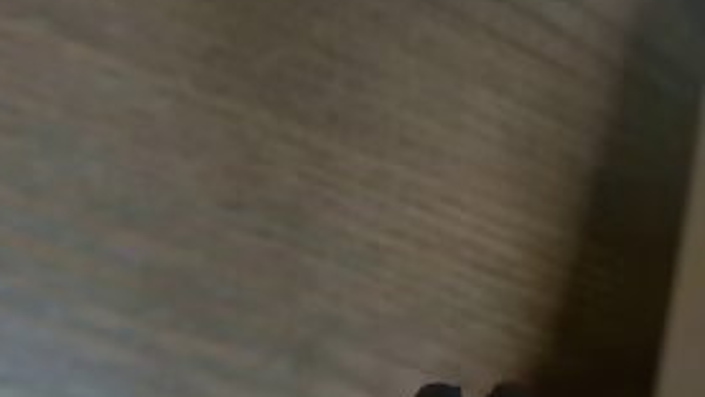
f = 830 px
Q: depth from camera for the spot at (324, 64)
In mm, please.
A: I'd estimate 272 millimeters.
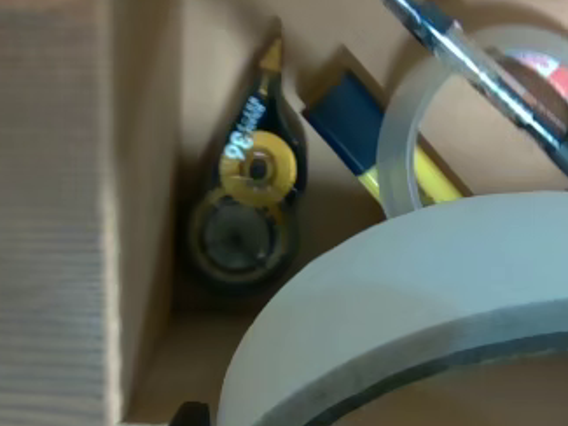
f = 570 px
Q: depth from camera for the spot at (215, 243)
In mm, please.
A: I'd estimate 224 millimeters.
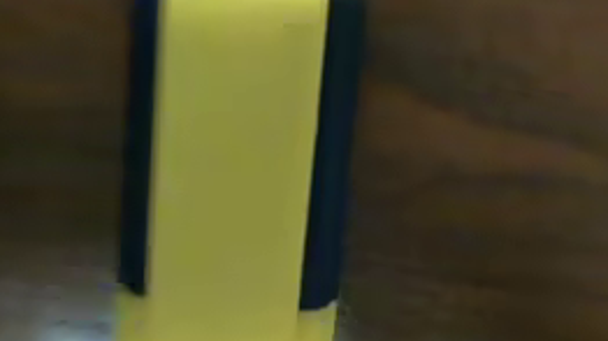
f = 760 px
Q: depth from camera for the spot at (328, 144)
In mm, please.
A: I'd estimate 76 millimeters.
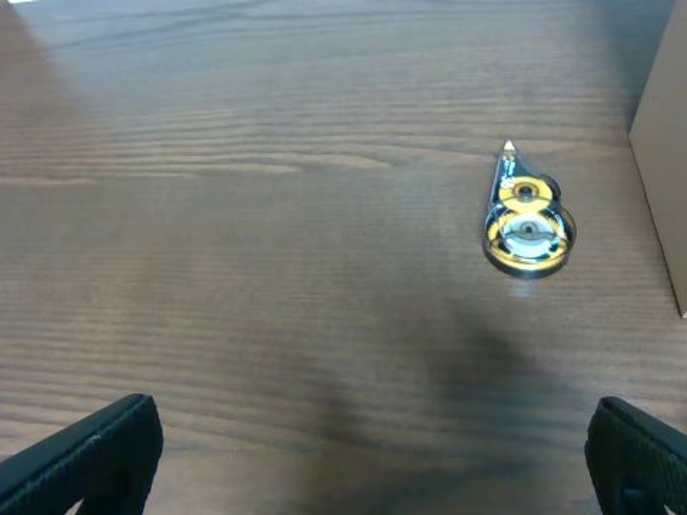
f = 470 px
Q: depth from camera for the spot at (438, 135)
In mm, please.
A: I'd estimate 316 millimeters.
